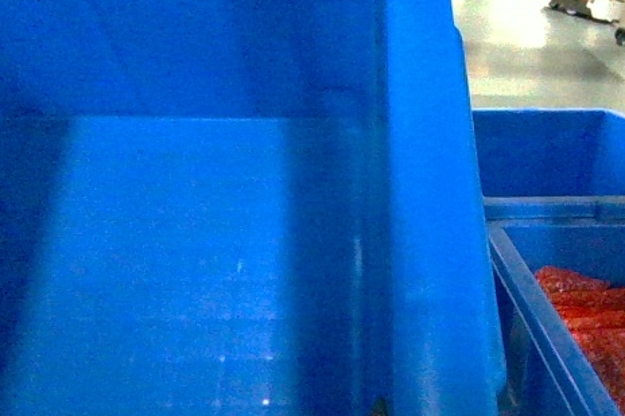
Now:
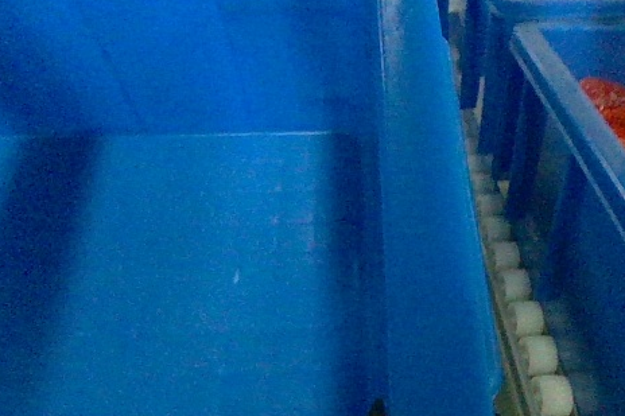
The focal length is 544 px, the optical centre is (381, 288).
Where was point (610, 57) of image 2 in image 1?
[566, 247]
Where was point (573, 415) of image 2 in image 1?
out of view
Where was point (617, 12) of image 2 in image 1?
[568, 213]
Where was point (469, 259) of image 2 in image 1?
moved
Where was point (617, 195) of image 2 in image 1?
[565, 378]
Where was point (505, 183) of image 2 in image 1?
hidden
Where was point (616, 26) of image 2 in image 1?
[567, 224]
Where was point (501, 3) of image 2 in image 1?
hidden
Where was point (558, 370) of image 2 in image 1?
out of view
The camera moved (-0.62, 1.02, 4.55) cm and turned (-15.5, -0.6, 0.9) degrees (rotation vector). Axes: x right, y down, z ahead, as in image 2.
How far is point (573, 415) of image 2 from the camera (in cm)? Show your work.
Same point in image 1: out of view, so can't triangulate
Estimated depth ≈ 37.2 cm
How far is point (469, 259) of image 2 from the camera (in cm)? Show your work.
Same point in image 1: it moved, so can't triangulate
Estimated depth ≈ 9.4 cm
